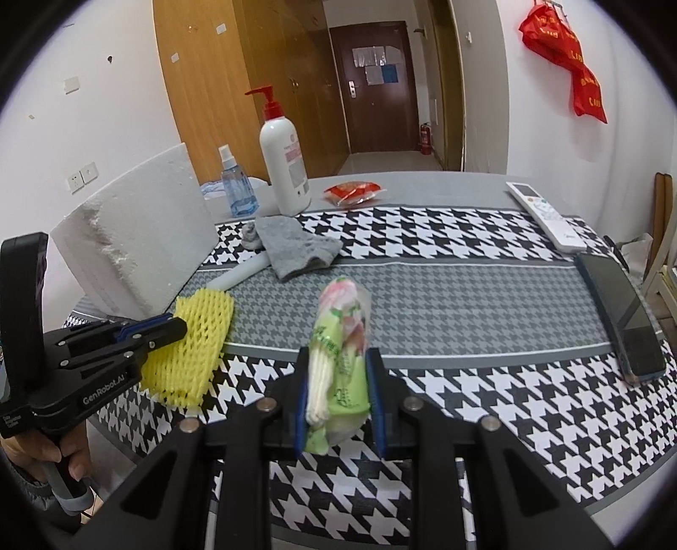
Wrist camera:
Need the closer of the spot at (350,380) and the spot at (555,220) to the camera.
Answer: the spot at (350,380)
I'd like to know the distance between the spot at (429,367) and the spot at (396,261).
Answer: 120 millimeters
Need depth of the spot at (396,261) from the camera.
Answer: 253 millimeters
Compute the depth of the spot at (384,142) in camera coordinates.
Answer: 3296 millimeters
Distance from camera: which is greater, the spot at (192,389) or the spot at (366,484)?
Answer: the spot at (192,389)
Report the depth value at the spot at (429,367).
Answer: 164 millimeters
